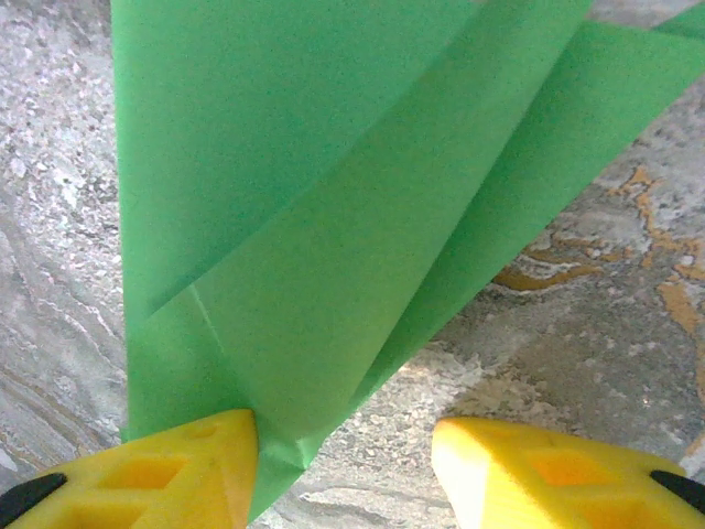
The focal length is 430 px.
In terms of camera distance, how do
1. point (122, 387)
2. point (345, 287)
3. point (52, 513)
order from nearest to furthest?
point (52, 513) < point (345, 287) < point (122, 387)

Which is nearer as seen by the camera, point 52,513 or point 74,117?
point 52,513

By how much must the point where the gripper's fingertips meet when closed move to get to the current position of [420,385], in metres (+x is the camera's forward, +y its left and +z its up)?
(-0.007, -0.012, 0.011)

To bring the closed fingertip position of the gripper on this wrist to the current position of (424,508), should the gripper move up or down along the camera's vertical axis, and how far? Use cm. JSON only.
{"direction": "down", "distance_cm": 2.1}

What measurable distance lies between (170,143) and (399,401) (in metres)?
0.067

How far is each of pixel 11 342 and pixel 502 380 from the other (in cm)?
12.3

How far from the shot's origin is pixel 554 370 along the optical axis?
0.256 feet

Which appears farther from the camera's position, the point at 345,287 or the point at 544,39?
the point at 345,287

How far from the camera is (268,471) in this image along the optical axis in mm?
99

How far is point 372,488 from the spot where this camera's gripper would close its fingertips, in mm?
19

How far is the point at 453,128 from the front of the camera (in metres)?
0.065

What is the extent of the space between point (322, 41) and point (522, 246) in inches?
1.79

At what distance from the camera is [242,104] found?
7.3 centimetres

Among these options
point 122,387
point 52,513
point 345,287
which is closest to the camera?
point 52,513

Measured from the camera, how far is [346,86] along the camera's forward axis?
6.8 centimetres

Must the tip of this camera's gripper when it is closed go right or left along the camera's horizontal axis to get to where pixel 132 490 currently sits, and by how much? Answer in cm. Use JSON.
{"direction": "left", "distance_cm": 3.2}

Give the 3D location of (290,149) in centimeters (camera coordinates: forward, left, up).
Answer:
(7.4, 1.1, 2.0)

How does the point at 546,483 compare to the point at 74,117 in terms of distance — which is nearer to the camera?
the point at 546,483

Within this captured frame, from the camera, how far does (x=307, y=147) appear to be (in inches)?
2.87

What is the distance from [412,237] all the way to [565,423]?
0.155 ft

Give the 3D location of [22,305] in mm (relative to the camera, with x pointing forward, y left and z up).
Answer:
(107, 83, -10)

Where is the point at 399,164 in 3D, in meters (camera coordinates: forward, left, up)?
(0.069, -0.007, 0.016)

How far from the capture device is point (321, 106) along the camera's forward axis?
0.070 meters

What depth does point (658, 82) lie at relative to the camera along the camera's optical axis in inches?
2.28

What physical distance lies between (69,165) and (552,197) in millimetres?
92

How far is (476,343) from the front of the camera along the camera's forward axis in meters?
0.080
